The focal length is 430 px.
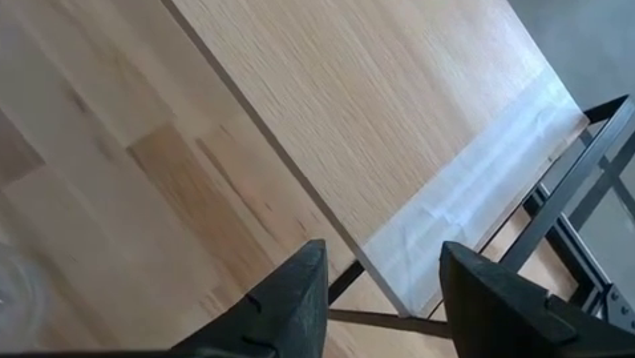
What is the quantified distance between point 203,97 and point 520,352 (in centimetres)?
32.3

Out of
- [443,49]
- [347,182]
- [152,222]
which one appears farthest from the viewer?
[152,222]

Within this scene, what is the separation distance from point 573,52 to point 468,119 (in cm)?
203.0

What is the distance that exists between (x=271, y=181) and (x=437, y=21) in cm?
17.7

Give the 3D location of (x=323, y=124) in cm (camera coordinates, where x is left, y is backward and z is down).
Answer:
(-0.3, -21.4, -2.7)

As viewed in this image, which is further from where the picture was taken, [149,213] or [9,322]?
[149,213]

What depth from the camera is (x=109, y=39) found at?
1.094ft

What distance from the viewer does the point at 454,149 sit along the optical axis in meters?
0.238

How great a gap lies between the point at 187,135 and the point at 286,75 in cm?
15.3

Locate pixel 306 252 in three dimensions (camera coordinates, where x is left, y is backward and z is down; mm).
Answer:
(2, -98, 17)

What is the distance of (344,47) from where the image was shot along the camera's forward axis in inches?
8.91

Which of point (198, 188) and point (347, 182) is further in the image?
point (198, 188)

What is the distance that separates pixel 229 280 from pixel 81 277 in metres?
0.096

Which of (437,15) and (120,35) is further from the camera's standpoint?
(120,35)

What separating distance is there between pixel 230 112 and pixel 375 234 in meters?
0.193

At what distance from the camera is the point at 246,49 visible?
20.7cm

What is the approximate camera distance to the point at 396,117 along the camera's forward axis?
0.229 m

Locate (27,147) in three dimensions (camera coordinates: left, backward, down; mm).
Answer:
(193, -299, -21)

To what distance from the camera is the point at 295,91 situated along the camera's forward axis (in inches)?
8.35

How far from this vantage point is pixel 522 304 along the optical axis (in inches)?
2.68

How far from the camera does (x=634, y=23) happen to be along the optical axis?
6.878ft

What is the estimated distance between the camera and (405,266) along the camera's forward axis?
21.3 centimetres

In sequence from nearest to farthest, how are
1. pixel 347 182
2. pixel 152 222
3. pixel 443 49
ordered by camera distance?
pixel 347 182
pixel 443 49
pixel 152 222
